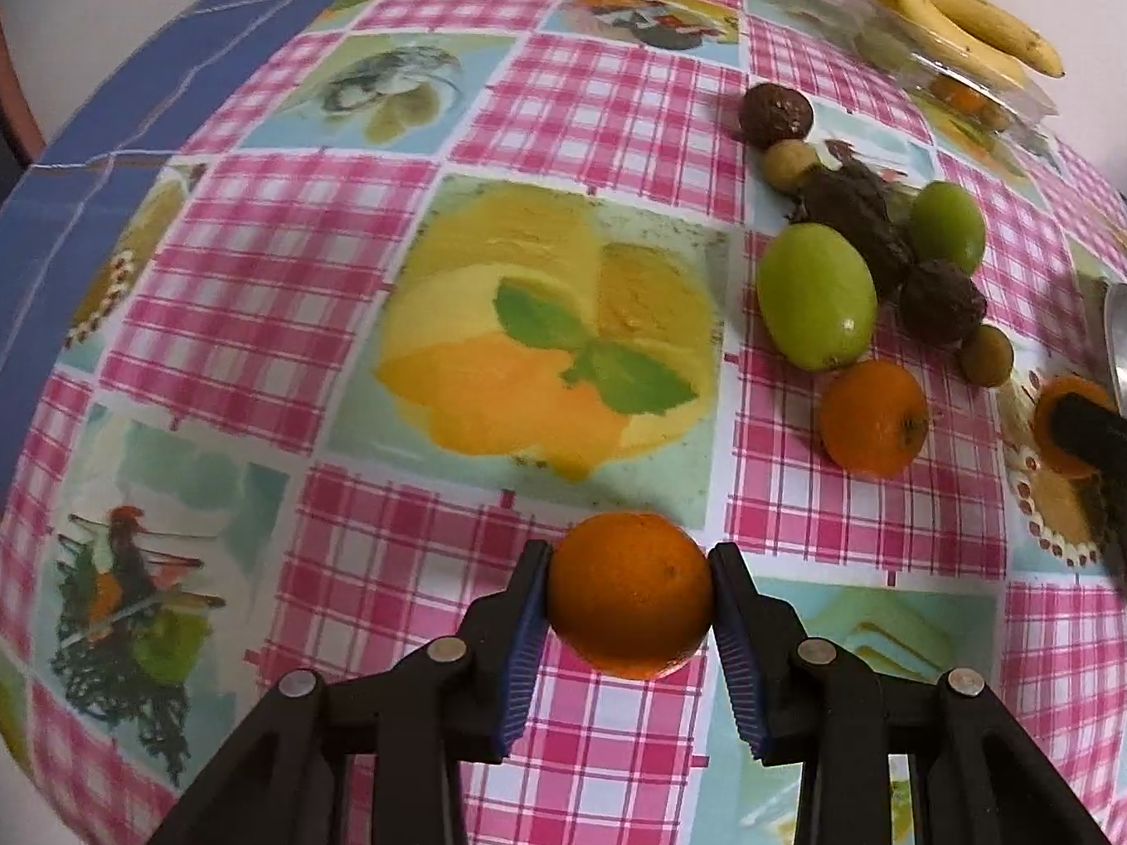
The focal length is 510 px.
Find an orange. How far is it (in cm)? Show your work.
Position in the image: (627, 579)
Edges: (547, 595), (712, 595)
Span in the image = 712 - 547 = 165 px
Real span ≈ 3.5 cm
Depth = focal length × real span / span in the image = 510 × 3.5 / 165 = 10.8 cm
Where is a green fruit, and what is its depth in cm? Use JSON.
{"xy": [812, 283], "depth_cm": 14.6}
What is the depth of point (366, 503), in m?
0.13
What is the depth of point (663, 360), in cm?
16.0
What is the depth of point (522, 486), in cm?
13.9
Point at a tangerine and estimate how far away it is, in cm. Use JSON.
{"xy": [1041, 414], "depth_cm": 11.7}
